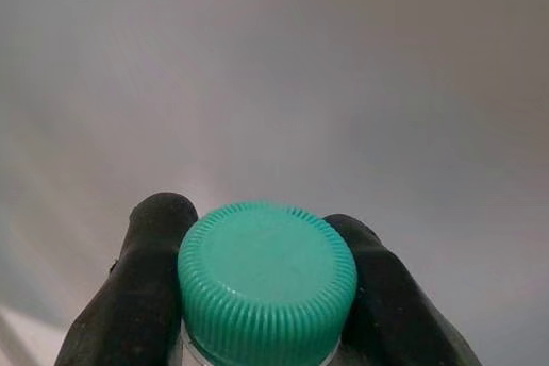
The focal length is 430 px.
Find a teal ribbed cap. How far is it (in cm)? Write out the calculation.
Location: (267, 271)
Opposite edges: (182, 292), (354, 292)
Span in pixels = 354 - 182 = 172 px
True span ≈ 2.8 cm
Depth = focal length × true span / span in pixels = 430 × 2.8 / 172 = 7.0 cm
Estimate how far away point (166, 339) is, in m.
0.059
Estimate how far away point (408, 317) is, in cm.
6.2
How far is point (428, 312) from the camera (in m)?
0.063
